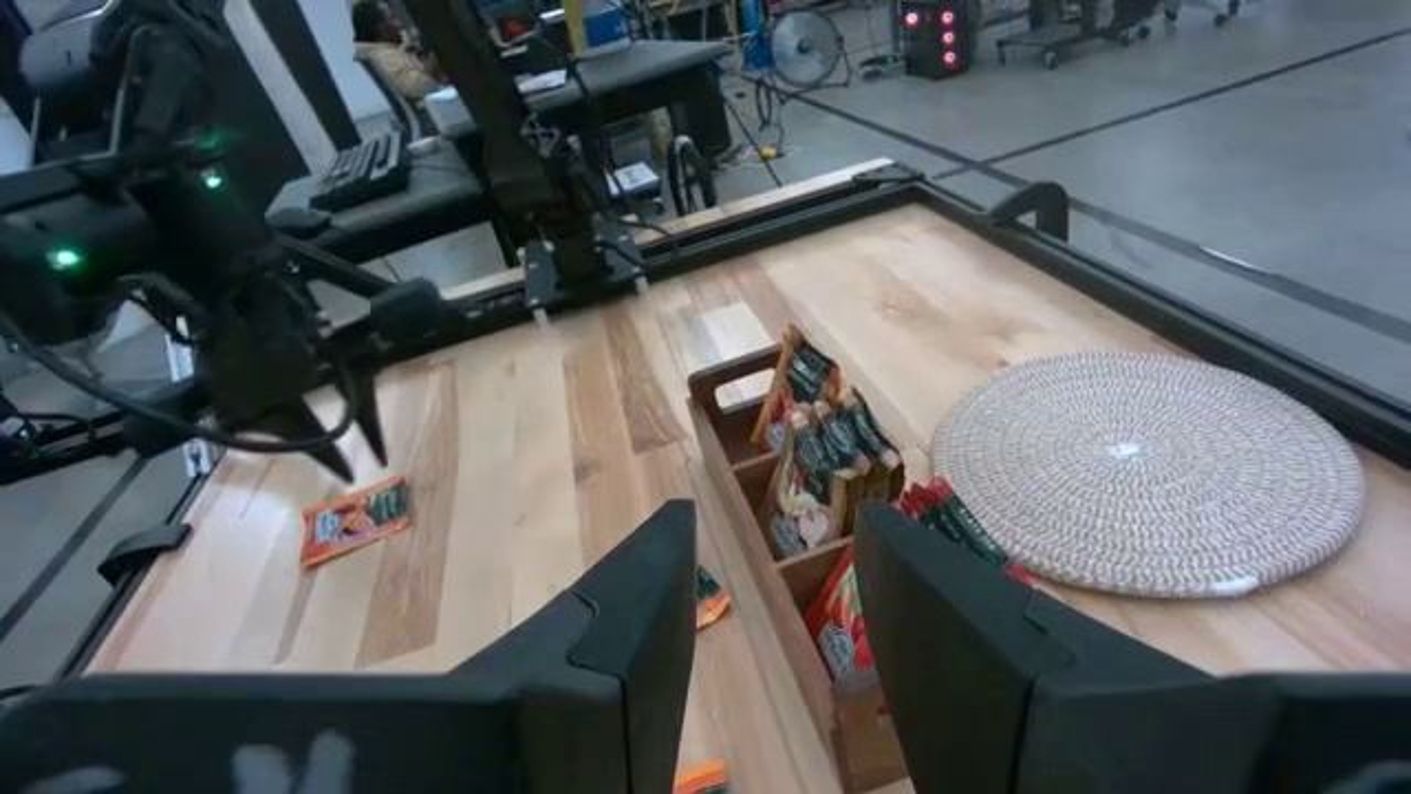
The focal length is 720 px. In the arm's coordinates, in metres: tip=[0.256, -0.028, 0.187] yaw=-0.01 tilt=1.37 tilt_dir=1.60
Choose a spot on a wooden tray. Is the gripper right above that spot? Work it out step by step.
Wooden tray: pixel (845, 702)
Where the gripper would land: below the image
Error right in the image ≈ 0.009 m
Error up in the image ≈ 0.071 m
Image right, in the arm's axes = (cos(yaw), sin(yaw)) = (cos(-0.01), sin(-0.01)) = (1.000, -0.010)
Image up, in the arm's axes = (-sin(yaw), cos(yaw)) = (0.010, 1.000)
Move = error right * image right + error up * image up = 0.009 * (1.000, -0.010) + 0.071 * (0.010, 1.000) = (0.010, 0.071) m
Goal = tip + move = (0.256, -0.028) + (0.010, 0.071) = (0.266, 0.043) m
Distance to move = sqrt(0.010^2 + 0.071^2) = 0.072 m
Lined up (within 0.02 m)? 0.072 >= 0.02, so no
